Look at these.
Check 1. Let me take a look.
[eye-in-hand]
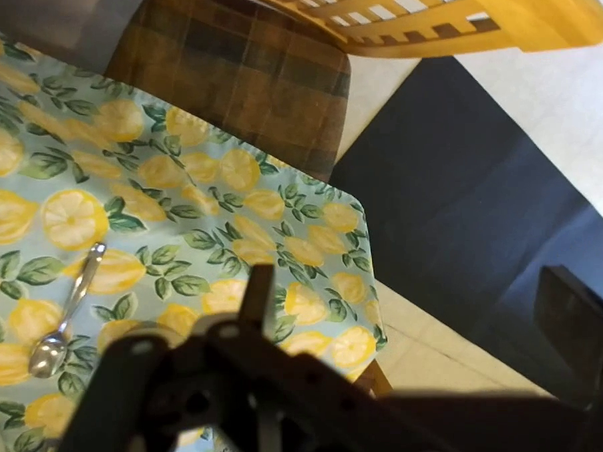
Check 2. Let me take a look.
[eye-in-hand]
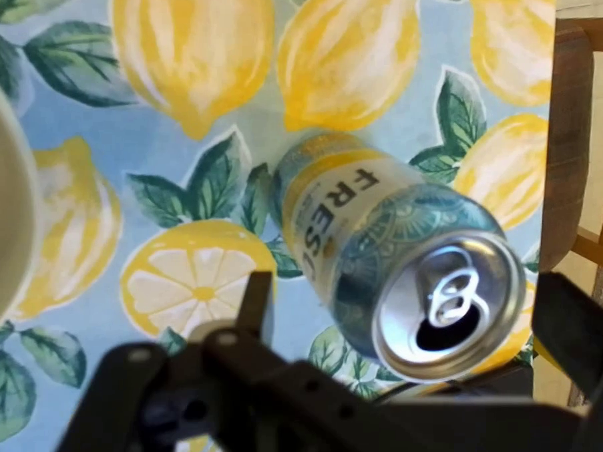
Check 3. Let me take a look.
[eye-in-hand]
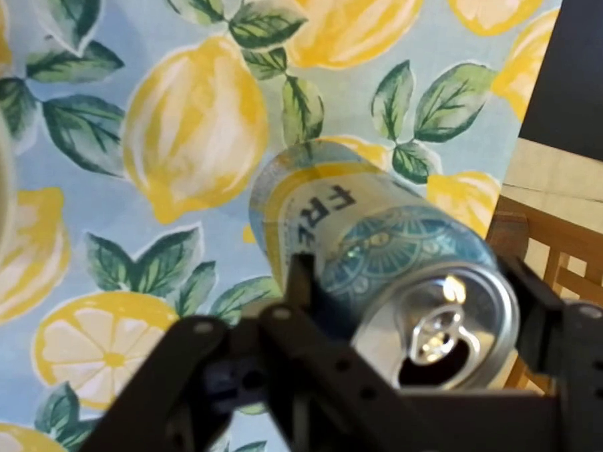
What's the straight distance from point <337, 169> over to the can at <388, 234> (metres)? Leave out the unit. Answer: 0.06
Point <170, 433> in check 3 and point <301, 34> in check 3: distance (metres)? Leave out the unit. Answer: 0.21
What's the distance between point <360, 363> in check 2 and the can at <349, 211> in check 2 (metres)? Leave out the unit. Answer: 0.17
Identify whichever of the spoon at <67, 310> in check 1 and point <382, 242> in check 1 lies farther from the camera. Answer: point <382, 242> in check 1
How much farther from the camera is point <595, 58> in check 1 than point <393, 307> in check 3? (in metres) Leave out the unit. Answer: 1.42
